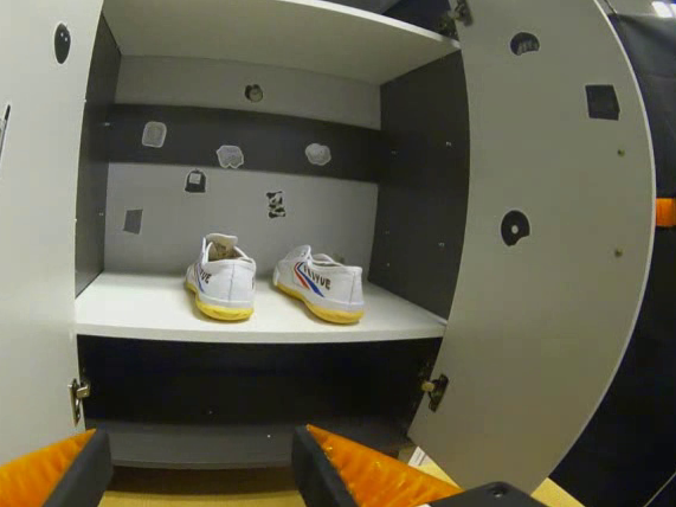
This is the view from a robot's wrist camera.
- Quick one: depth of the spot at pixel (117, 79)? [cm] Tell me briefly.
- Roughly 49.4 cm.
- The spot at pixel (418, 435) to the spot at pixel (368, 290), how far? [cm] Tell me briefly.
- I get 28.1 cm.
- Distance of the spot at pixel (304, 470) from the lens? [cm] Tell me briefly.
- Maybe 12.4 cm.
- Is it the spot at pixel (418, 435) or the spot at pixel (368, 290) that's closer to the camera? Tell me briefly.
- Going with the spot at pixel (418, 435).
- is the camera less than 20 cm away from the spot at pixel (261, 487)
- No.
- From where this photo was taken, how far away is the spot at pixel (450, 415)? [cm] Tell me briefly.
- 43.2 cm, roughly.
- How far apart, point to point, are the spot at pixel (31, 92) and the spot at pixel (261, 487)? [cm] Tell me briefly.
- That's roughly 61.3 cm.
